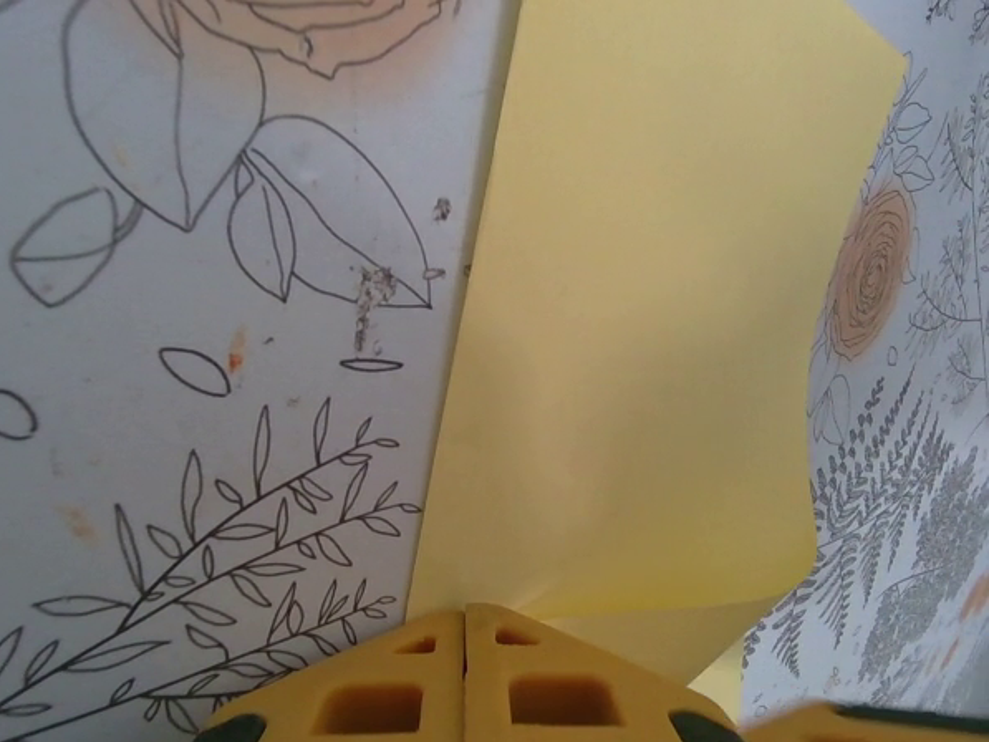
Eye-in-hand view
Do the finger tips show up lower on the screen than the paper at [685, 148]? yes
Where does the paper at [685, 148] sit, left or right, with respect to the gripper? right
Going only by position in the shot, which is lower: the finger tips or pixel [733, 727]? pixel [733, 727]
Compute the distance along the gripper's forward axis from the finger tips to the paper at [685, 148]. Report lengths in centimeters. 3.1
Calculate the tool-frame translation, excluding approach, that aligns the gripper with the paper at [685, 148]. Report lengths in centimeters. right by 3.2; up by 6.4
